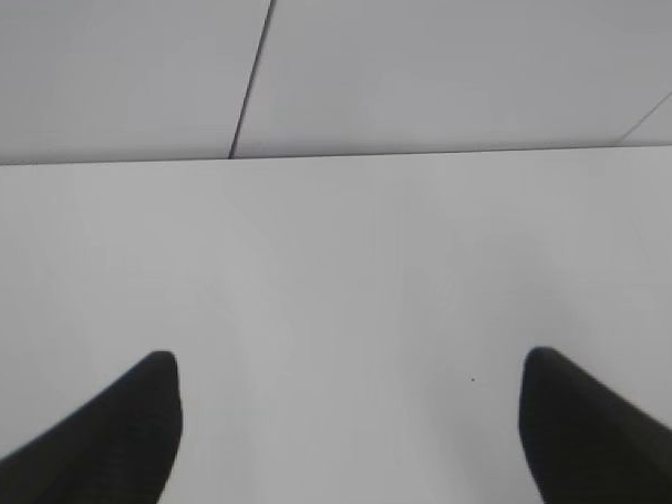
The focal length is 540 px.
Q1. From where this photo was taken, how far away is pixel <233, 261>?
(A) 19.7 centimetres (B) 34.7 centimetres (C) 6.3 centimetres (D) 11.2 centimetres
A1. (B)

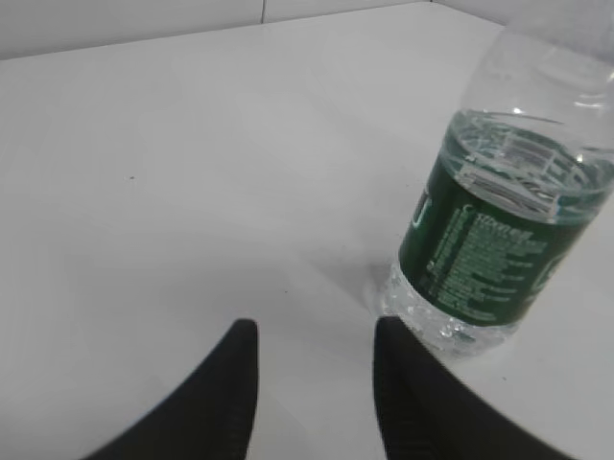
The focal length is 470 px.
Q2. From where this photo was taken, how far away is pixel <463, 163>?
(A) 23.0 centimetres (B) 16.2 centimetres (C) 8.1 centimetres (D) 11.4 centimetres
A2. (B)

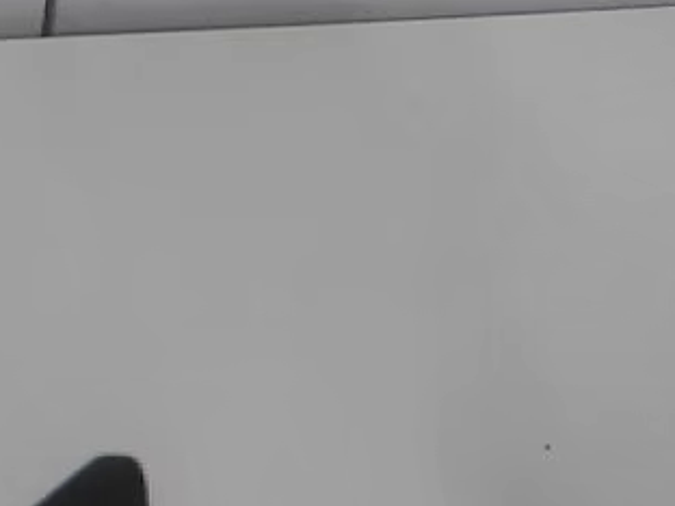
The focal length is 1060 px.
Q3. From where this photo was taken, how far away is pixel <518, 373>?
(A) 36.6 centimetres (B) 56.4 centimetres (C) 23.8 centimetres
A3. (A)

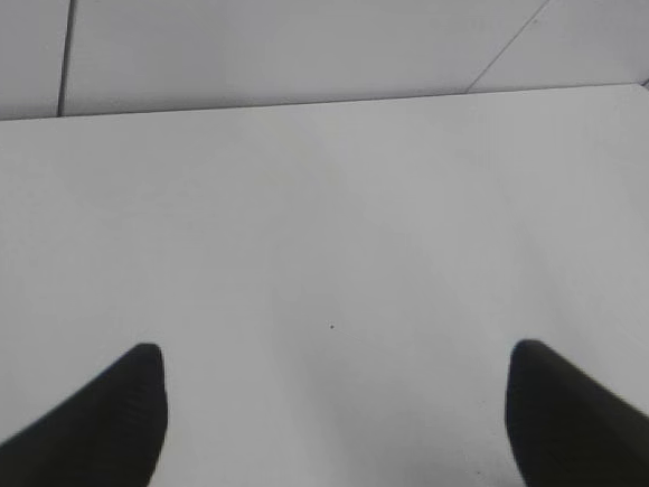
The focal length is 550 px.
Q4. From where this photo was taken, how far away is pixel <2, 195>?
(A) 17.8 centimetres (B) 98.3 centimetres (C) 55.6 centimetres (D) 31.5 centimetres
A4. (D)

